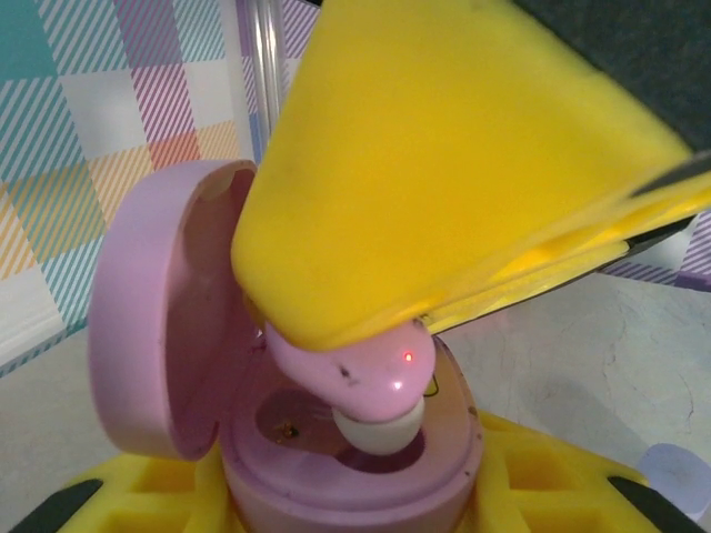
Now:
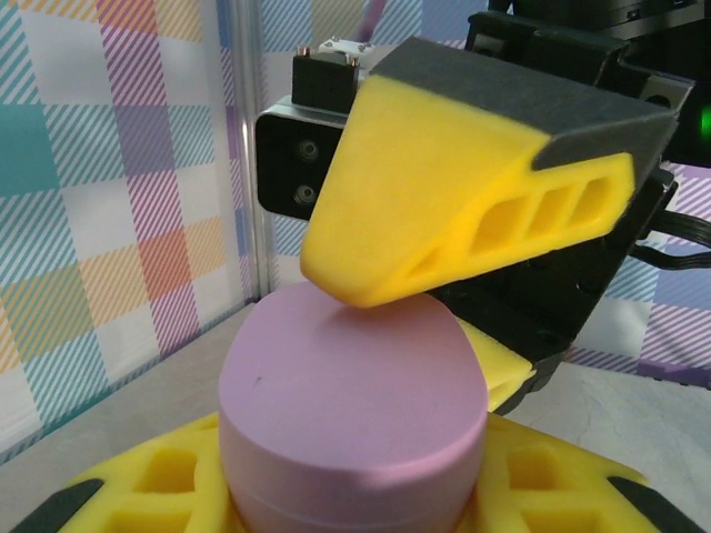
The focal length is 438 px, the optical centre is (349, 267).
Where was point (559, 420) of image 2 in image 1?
[592, 327]
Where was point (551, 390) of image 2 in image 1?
[584, 297]
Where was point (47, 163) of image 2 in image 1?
[41, 45]
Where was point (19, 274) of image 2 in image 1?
[24, 170]
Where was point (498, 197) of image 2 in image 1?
moved
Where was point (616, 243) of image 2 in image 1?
moved
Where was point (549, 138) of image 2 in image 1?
moved
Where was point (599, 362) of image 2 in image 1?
[635, 274]
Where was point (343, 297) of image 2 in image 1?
moved
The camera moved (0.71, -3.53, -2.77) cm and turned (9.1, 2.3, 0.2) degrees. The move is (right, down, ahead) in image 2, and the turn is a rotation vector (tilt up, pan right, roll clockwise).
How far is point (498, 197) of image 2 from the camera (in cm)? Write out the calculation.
Match in image 1: it moved, so can't triangulate
Depth ≈ 6.5 cm
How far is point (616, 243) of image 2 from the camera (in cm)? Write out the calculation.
Match in image 1: it moved, so can't triangulate
Depth ≈ 11.5 cm
